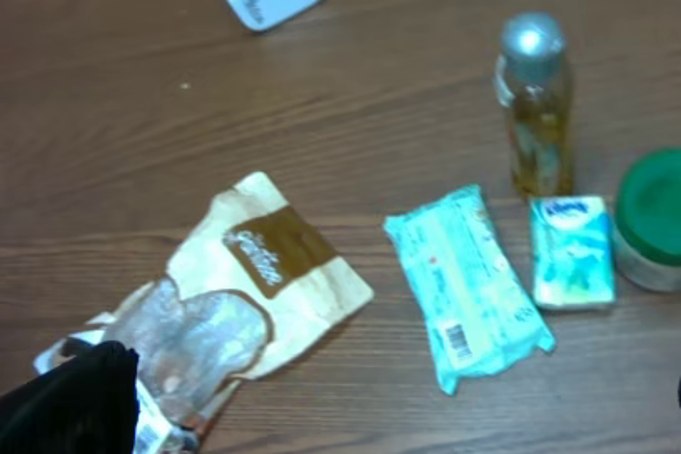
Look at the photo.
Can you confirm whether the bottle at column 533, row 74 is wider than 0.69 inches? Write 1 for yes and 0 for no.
1

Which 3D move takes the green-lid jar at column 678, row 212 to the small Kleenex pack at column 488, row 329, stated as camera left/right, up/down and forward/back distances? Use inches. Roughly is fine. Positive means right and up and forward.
(-4, -3, +2)

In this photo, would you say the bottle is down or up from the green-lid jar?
up

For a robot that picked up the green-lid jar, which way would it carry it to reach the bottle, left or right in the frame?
left

